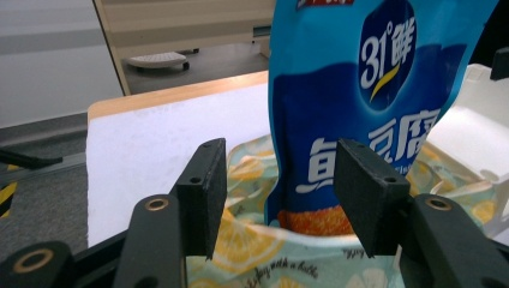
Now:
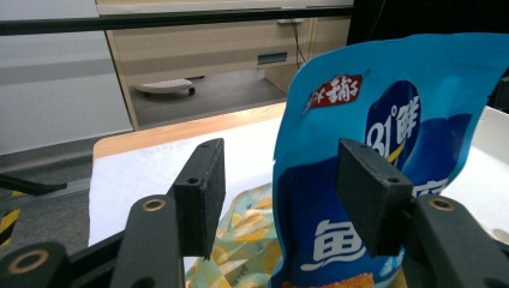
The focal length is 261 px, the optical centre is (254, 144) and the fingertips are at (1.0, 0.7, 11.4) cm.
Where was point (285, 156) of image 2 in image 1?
[281, 59]
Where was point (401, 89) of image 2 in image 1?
[397, 4]
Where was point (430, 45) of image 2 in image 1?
out of view
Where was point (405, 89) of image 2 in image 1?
[401, 5]
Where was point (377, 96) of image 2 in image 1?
[373, 6]
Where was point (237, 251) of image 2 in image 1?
[234, 188]
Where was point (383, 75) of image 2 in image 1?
out of view
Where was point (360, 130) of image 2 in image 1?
[356, 40]
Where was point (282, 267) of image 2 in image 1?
[277, 186]
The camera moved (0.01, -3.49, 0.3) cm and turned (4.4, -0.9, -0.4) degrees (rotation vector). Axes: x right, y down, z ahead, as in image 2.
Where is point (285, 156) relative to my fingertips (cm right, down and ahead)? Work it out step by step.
Match in image 1: (281, 59)
Lens distortion: small
With the camera's turn undone = (281, 59) rotated by (-4.4, 0.9, 0.4) degrees = (285, 81)
Shift in y = 81 - 156 = -75 px
Pixels from centre = 81 - 144 = -63 px
Depth = (focal length · move down - pixels from centre · move ahead) / shift = (261 · (-3.49) - (-63) · 0.3) / (-75) = (-910.89 - (-18.9)) / (-75) = -891.99 / (-75) = 11.9 cm
Right of the camera = (x - centre x) · depth / focal length = (285 - 254) · 11.9 / 261 = 1.4 cm
Down from the camera = (y - centre y) · depth / focal length = (156 - 144) · 11.9 / 261 = 0.5 cm
Offset = (right, down, depth) - fingertips = (1.4, 0.5, 11.9) - (1.0, 0.7, 11.4) = (0.4, -0.2, 0.5) cm
Is that point where the fingertips would close? maybe
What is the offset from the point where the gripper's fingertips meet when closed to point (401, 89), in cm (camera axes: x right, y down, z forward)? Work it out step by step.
Match in image 1: (397, 4)
Lens distortion: small
With the camera's turn undone = (397, 4) rotated by (-4.4, 0.9, 0.4) degrees = (398, 29)
Shift in y = 29 - 89 = -60 px
Pixels from centre = 29 - 144 = -115 px
Depth = (focal length · move down - pixels from centre · move ahead) / shift = (261 · (-3.49) - (-115) · 0.3) / (-60) = (-910.89 - (-34.5)) / (-60) = -876.39 / (-60) = 14.6 cm
Right of the camera = (x - centre x) · depth / focal length = (401 - 254) · 14.6 / 261 = 8.2 cm
Down from the camera = (y - centre y) · depth / focal length = (89 - 144) · 14.6 / 261 = -3.1 cm
Offset = (right, down, depth) - fingertips = (8.2, -3.1, 14.6) - (1.0, 0.7, 11.4) = (7.2, -3.8, 3.2) cm
Is that point where the fingertips would close? no
